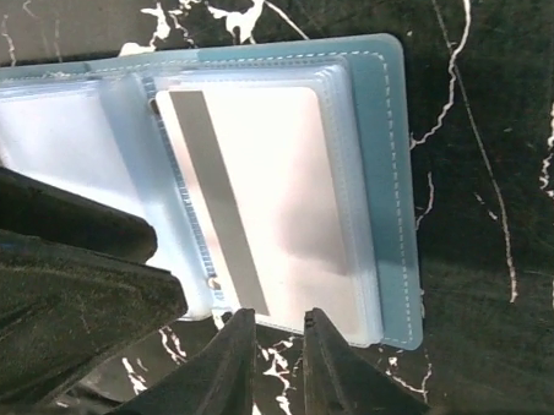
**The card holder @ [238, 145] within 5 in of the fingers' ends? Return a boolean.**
True

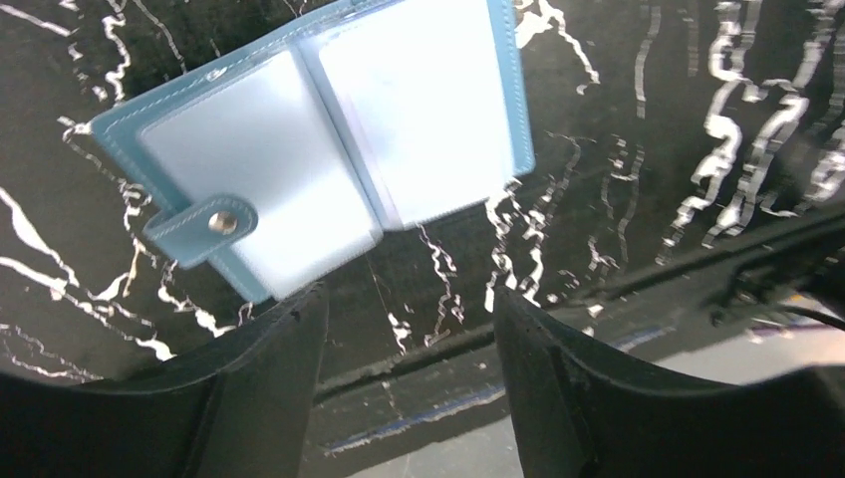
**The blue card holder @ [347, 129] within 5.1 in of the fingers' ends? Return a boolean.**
True

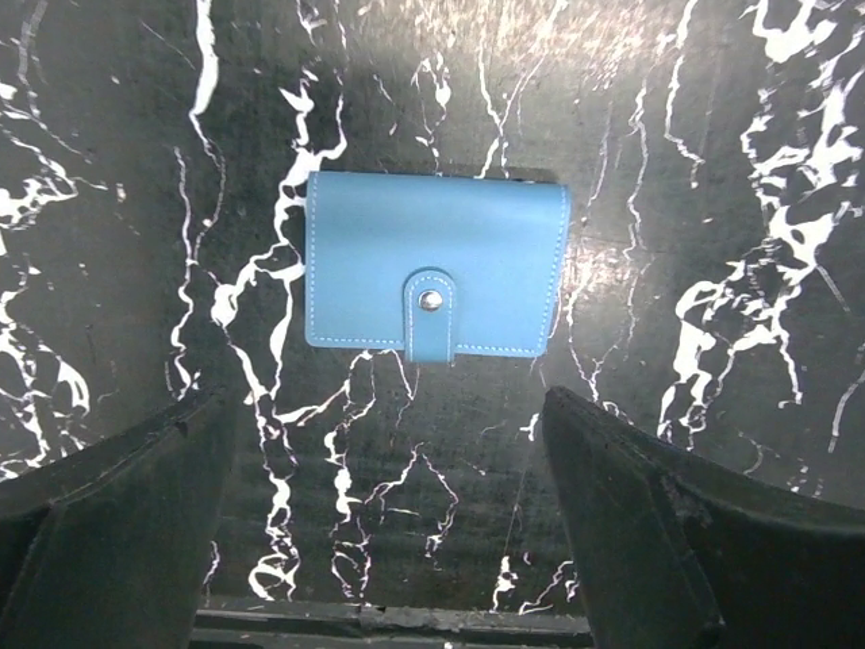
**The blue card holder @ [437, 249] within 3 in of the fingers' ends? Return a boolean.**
False

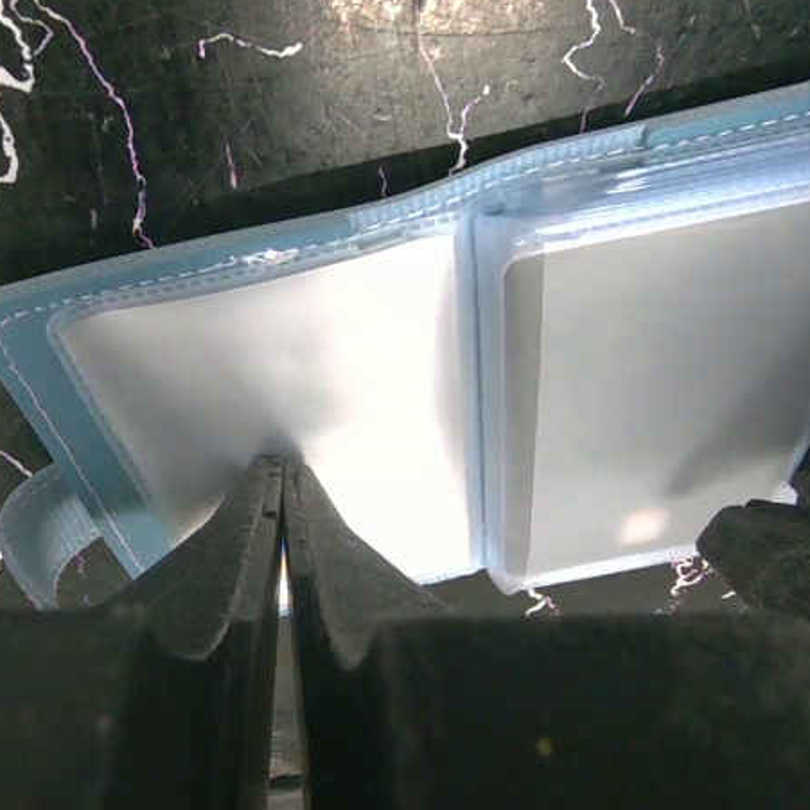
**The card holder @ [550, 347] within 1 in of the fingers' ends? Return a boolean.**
False

